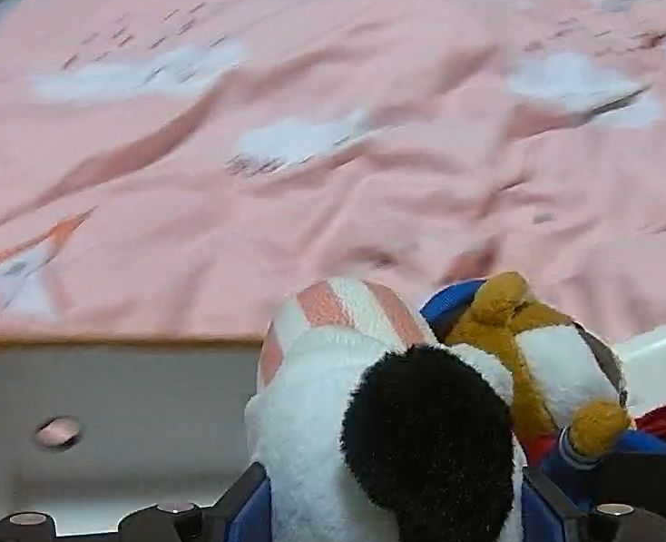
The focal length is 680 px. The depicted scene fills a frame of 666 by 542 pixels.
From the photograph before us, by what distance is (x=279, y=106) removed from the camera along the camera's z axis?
0.56 m

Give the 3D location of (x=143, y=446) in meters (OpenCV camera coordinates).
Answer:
(-0.085, 0.076, 0.283)

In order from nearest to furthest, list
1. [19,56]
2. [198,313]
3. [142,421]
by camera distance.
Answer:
[142,421]
[198,313]
[19,56]

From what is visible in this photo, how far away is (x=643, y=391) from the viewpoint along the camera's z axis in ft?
1.10

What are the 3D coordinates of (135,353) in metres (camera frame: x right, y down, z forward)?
(-0.089, 0.036, 0.294)

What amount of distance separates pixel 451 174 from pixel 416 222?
0.07 m

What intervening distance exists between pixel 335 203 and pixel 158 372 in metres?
0.23

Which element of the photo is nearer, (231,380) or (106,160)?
(231,380)

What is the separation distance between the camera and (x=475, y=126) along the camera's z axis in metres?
0.56

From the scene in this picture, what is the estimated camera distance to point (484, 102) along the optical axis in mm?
589

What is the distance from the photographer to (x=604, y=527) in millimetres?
93

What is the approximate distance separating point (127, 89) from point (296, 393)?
0.50 m

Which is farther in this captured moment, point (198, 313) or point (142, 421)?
point (198, 313)

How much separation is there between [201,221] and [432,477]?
379mm

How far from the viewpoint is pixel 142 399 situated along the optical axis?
0.29m

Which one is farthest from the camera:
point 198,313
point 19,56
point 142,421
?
point 19,56

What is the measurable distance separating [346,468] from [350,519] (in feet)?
0.03

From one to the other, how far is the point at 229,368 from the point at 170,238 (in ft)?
0.62

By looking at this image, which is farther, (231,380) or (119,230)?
(119,230)

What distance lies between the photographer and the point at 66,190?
1.617 ft

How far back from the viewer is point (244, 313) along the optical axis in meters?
0.41

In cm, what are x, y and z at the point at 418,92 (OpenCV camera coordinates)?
(7.4, -16.0, 58.6)

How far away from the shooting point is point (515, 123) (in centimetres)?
57.7
